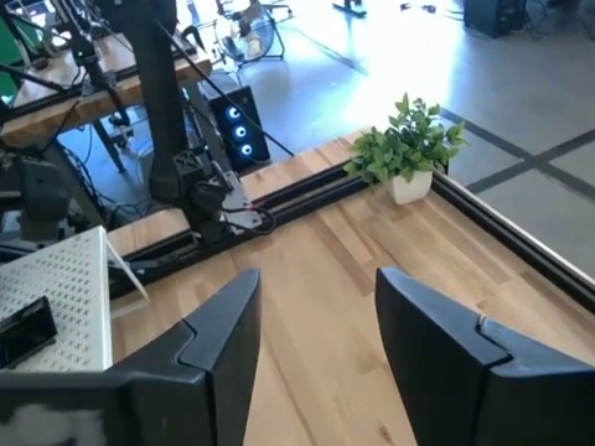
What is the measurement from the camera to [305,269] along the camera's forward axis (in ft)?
1.997

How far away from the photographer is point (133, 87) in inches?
56.23

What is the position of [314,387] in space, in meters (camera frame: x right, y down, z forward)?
(0.019, 0.190, 0.469)

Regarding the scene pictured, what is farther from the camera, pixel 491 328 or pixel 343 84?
pixel 343 84

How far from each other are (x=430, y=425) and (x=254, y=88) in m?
3.559

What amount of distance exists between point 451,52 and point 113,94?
104.84 inches

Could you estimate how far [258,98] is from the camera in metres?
3.237

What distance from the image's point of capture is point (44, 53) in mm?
2055

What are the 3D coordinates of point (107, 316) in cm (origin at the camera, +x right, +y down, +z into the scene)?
(-19.8, 9.7, 41.5)

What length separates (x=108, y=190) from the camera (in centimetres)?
245.1

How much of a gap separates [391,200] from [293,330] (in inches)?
11.28

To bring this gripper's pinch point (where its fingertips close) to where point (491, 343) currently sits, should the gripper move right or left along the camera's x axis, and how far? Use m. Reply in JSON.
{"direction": "right", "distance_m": 0.024}

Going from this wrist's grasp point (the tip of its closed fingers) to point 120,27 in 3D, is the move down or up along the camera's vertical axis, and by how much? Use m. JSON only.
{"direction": "up", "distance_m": 0.264}

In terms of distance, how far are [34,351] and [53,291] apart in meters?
0.086

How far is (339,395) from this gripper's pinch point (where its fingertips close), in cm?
39.1

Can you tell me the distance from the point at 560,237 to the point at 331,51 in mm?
2701

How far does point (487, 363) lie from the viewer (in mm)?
61

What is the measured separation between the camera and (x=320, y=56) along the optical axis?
3.611 m

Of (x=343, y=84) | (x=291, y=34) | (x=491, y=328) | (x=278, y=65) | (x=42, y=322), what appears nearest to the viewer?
(x=491, y=328)

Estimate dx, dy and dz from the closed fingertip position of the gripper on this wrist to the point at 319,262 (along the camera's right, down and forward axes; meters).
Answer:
(0.024, 0.041, 0.505)

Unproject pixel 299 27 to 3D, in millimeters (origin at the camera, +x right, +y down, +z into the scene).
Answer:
(18, -2138, 4383)

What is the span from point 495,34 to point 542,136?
144.5 cm

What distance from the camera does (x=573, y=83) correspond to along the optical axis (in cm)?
243.1

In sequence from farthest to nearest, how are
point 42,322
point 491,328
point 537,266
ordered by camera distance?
point 537,266, point 42,322, point 491,328

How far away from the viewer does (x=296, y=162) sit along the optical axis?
81.4cm

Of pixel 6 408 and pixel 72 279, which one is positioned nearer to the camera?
pixel 6 408
